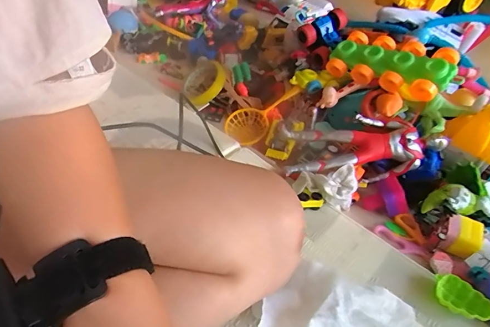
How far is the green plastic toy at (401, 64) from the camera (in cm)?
56.2
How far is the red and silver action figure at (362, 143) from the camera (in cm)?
53.6
